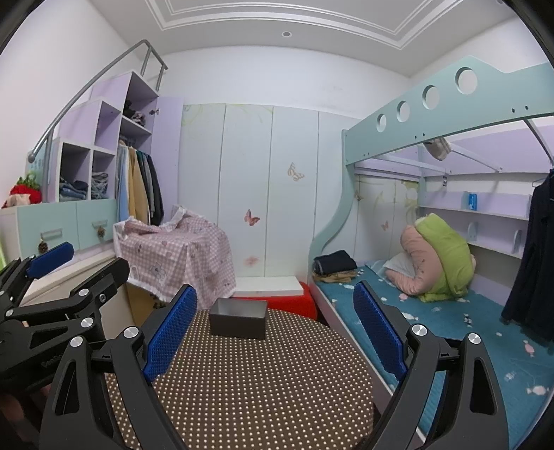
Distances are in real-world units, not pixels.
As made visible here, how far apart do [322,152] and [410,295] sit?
1338 millimetres

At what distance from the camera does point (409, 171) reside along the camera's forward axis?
1.83 m

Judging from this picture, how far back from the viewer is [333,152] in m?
1.78

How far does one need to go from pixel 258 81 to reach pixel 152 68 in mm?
1087

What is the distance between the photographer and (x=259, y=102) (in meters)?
1.69

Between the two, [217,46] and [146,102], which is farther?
[217,46]

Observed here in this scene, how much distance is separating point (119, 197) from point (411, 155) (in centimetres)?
250.4

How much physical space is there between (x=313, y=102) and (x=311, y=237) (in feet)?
4.04

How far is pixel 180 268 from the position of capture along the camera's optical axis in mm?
974

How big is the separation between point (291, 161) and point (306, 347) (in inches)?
60.48

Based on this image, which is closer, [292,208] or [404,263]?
[404,263]

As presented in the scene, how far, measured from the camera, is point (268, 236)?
5.935 ft

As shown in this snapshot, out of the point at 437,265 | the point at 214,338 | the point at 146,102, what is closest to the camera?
the point at 214,338

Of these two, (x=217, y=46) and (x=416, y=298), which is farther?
(x=217, y=46)

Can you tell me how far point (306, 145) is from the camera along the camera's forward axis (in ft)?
5.76

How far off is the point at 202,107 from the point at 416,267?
2121mm

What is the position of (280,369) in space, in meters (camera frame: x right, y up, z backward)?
(0.009, -0.302, -0.383)

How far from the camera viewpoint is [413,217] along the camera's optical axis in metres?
1.93

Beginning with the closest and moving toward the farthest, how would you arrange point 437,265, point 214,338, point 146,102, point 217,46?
point 214,338 → point 437,265 → point 146,102 → point 217,46

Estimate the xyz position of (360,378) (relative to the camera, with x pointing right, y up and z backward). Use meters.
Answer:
(0.170, -0.307, -0.336)

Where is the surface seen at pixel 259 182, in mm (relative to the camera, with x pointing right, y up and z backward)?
(-138, 347, -1752)

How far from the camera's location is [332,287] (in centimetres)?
151.0

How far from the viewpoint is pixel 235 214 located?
1758 mm
